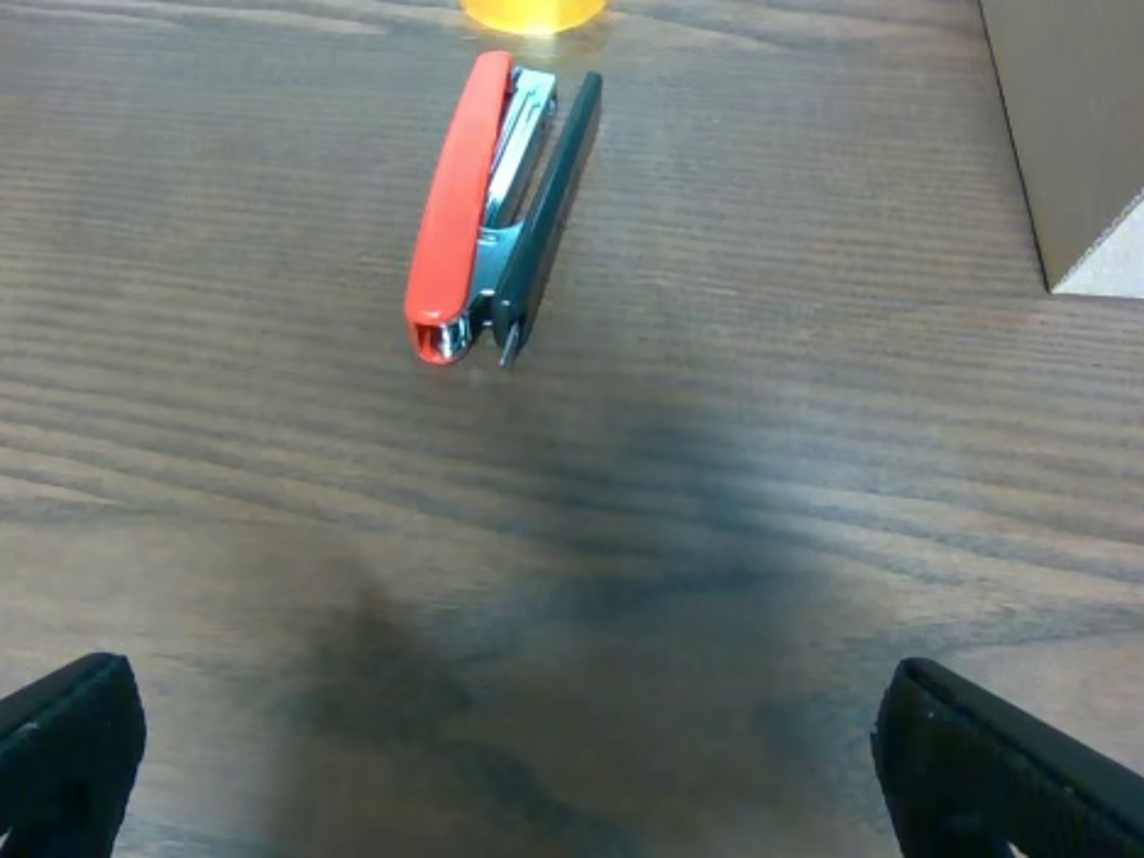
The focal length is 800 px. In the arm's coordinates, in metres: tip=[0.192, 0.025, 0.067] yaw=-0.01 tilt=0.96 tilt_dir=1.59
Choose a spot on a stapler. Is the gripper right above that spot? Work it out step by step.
Stapler: at (482, 248)
Where the gripper would land: (515, 766)
Error right in the image ~ -0.008 m
Error up in the image ~ 0.121 m
Image right, in the arm's axes = (cos(yaw), sin(yaw)) = (cos(-0.01), sin(-0.01)) = (1.000, -0.010)
Image up, in the arm's axes = (-sin(yaw), cos(yaw)) = (0.010, 1.000)
Move = error right * image right + error up * image up = -0.008 * (1.000, -0.010) + 0.121 * (0.010, 1.000) = (-0.007, 0.121) m
New position = tip + move = (0.192, 0.025) + (-0.007, 0.121) = (0.185, 0.146) m
Length of the move = sqrt((-0.007)**2 + 0.121**2) = 0.121 m
Lined up (within 0.02 m)? 0.121 >= 0.02, so no
